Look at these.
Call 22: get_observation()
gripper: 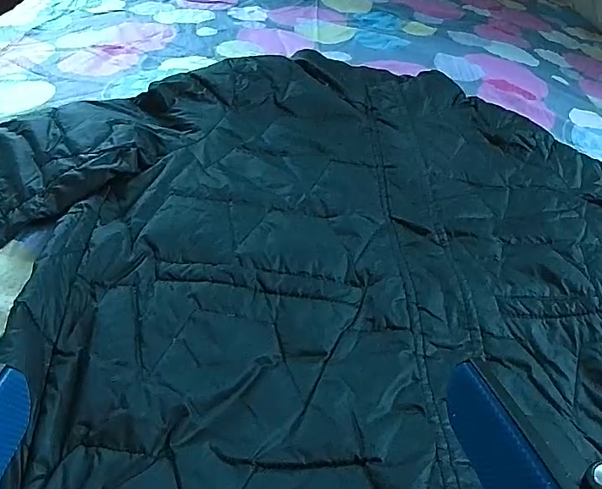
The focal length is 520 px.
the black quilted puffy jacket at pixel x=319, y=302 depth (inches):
13
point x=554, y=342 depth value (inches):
13
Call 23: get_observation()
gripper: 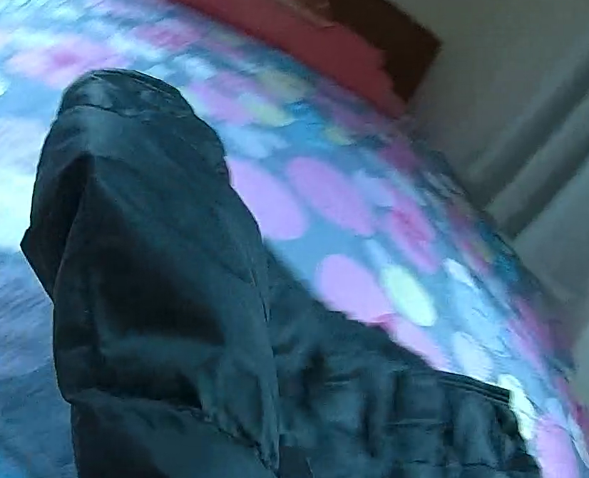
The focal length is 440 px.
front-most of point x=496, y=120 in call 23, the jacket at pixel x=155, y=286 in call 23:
jacket at pixel x=155, y=286 in call 23
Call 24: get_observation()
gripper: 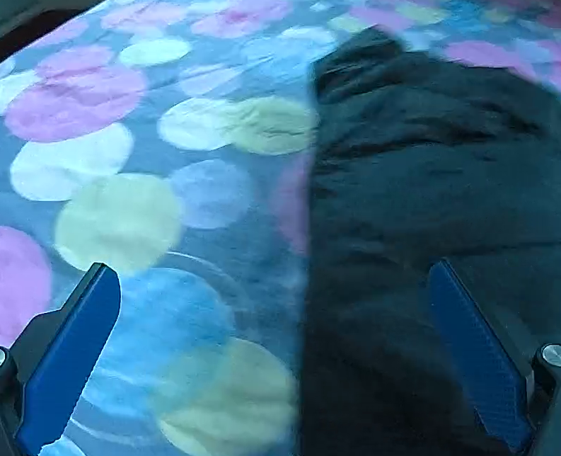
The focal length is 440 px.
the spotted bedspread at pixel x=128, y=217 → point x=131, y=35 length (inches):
15
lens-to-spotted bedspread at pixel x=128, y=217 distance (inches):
13
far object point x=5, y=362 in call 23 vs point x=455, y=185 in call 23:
point x=455, y=185 in call 23
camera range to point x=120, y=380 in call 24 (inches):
9
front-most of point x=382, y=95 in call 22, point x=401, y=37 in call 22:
point x=382, y=95 in call 22
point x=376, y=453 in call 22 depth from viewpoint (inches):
10
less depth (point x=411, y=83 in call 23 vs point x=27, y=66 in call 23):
point x=27, y=66 in call 23
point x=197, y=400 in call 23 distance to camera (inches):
3
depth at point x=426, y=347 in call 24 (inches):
7
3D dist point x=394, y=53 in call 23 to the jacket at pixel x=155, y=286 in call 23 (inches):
76
